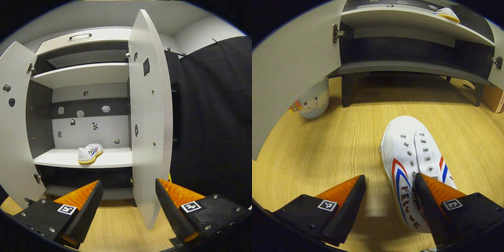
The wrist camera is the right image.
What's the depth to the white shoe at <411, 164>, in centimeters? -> 15 cm
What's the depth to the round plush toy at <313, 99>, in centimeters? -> 23 cm
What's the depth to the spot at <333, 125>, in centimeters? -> 25 cm
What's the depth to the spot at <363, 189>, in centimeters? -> 13 cm
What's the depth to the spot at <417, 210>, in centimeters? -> 10 cm
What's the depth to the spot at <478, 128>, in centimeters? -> 22 cm
